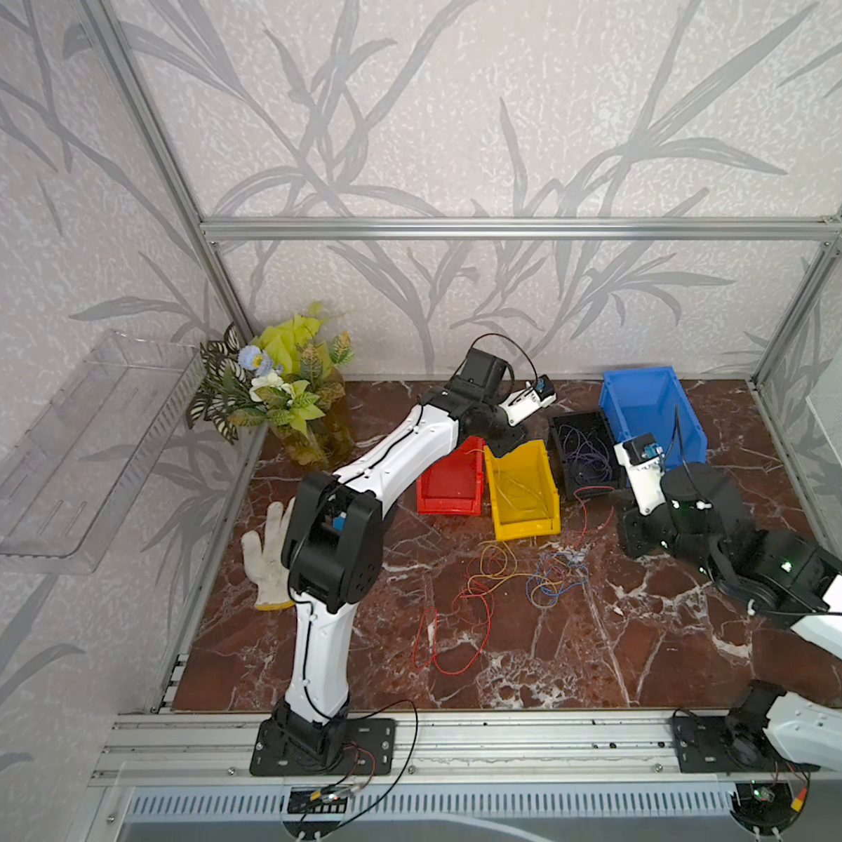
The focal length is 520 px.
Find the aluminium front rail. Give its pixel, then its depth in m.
(172, 746), 0.768 m
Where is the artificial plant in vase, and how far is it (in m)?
(286, 379), 0.902 m
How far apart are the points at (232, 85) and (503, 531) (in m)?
0.845
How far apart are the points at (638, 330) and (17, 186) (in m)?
1.070
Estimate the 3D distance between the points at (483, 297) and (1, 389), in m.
0.786
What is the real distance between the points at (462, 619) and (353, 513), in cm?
43.3
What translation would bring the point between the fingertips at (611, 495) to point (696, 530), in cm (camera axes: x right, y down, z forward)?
4.0, 0.7, -20.1
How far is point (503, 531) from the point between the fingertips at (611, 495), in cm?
27.4
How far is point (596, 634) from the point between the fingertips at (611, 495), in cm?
28.1
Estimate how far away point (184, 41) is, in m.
0.754
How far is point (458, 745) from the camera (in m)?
0.764
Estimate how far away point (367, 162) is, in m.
0.893
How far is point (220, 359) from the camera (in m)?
0.912
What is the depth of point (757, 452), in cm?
109.8
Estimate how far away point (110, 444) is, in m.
0.776
